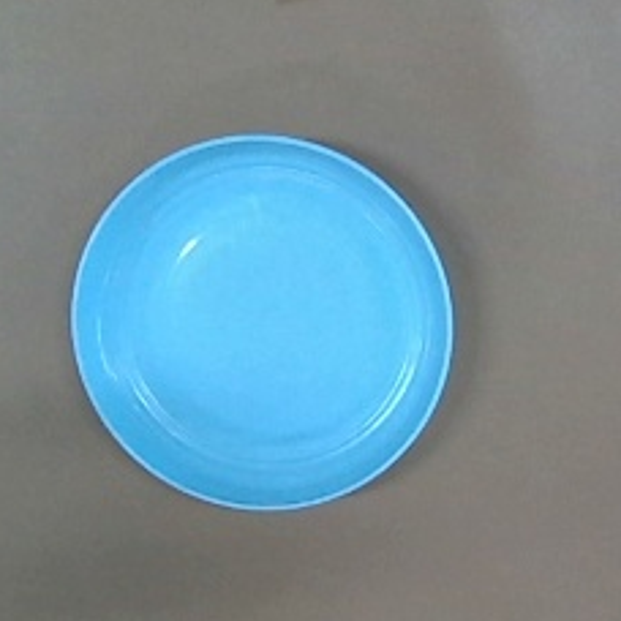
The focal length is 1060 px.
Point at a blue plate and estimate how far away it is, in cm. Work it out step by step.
Position in the image: (265, 328)
Edges: (74, 322), (450, 322)
Apparent size = 450 − 74 = 376 px
Real size ≈ 19.6 cm
Depth = focal length × real size ÷ apparent size = 1060 × 19.6 ÷ 376 = 55.3 cm
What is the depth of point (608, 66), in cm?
55.3
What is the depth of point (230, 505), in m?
0.565
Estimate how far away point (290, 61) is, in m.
0.550
